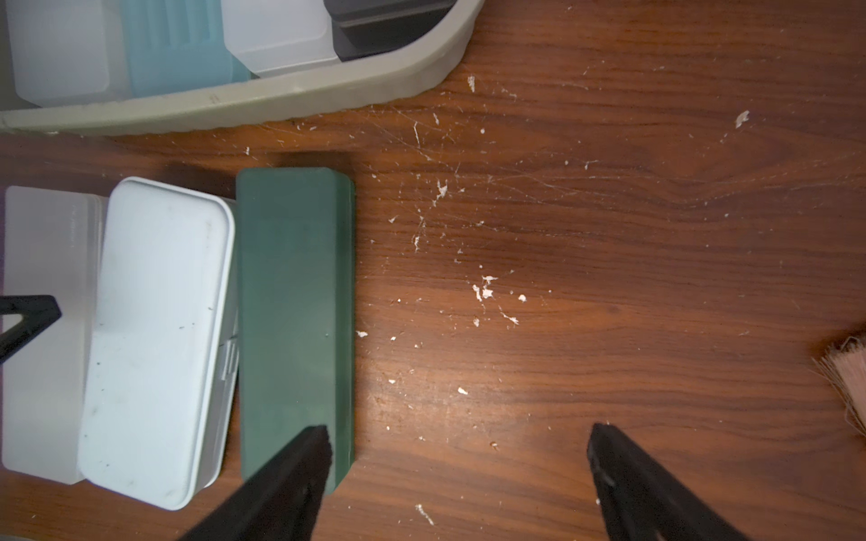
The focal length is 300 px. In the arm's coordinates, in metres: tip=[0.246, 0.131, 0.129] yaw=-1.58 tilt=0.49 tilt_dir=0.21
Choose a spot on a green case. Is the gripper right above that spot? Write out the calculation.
Green case: at (290, 305)
Where the gripper would land: (465, 353)
Error right in the picture ≈ -0.112 m
Error up in the picture ≈ 0.032 m
Picture right, in the arm's axes = (cos(yaw), sin(yaw)) = (cos(-1.58), sin(-1.58)) = (-0.009, -1.000)
Picture up, in the arm's axes = (-sin(yaw), cos(yaw)) = (1.000, -0.009)
Move = error right × picture right + error up × picture up = -0.112 × (-0.009, -1.000) + 0.032 × (1.000, -0.009) = (0.033, 0.112) m
Goal = tip + move = (0.246, 0.131) + (0.033, 0.112) = (0.279, 0.243) m
Distance to move = √(0.033² + 0.112²) = 0.117 m
Lined up (within 0.02 m)? 0.117 ≥ 0.02, so no
